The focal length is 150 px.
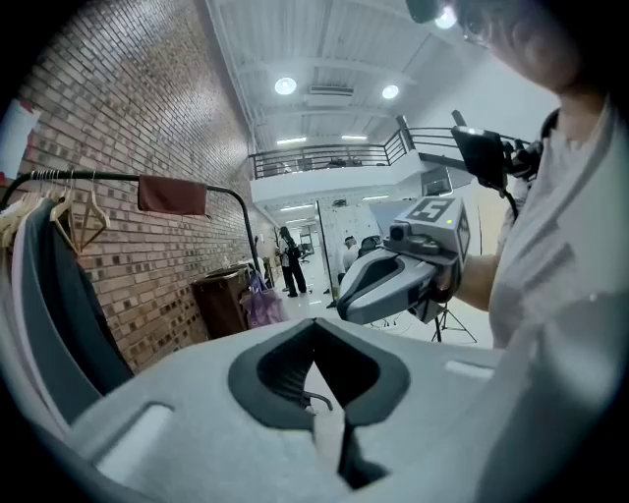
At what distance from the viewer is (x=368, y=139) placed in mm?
4963

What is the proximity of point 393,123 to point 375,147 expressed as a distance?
1.261m

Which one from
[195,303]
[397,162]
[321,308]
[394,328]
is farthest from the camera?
[397,162]

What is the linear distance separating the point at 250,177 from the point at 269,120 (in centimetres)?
233.2

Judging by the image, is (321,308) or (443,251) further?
(321,308)

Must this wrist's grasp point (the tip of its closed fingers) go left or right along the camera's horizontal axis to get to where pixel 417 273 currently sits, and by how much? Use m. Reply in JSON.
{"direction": "right", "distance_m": 0.097}

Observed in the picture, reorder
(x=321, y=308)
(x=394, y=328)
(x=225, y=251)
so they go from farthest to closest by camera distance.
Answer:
(x=321, y=308) → (x=225, y=251) → (x=394, y=328)

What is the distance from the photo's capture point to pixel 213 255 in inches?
60.56

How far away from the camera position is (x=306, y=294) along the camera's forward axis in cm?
343.4

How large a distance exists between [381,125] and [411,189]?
269.4 centimetres

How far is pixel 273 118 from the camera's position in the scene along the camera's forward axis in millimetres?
3939

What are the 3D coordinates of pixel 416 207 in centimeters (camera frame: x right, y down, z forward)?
(14.5, -5.6, 18.4)

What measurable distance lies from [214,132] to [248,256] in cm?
225.1

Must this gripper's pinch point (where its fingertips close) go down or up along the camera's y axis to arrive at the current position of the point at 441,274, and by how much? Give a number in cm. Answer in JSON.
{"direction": "up", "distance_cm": 2.4}

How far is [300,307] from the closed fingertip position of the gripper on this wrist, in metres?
2.867

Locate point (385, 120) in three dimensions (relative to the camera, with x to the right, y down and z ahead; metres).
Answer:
(2.656, -4.698, 4.199)

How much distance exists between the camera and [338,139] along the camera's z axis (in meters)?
4.900

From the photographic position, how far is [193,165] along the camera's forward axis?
122.3cm

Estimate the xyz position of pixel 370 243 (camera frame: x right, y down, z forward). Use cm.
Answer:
(73.6, -4.8, 188.6)

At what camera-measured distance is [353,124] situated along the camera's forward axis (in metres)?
4.482

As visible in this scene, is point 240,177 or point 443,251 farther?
point 240,177

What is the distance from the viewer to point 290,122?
4.200 metres

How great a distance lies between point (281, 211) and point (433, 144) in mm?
5155

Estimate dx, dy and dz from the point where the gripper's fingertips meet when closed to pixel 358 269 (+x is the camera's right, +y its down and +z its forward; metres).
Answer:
(0.046, -0.025, 0.068)

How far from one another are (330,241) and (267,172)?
2749 mm

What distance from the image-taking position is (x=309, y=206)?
5.485 meters
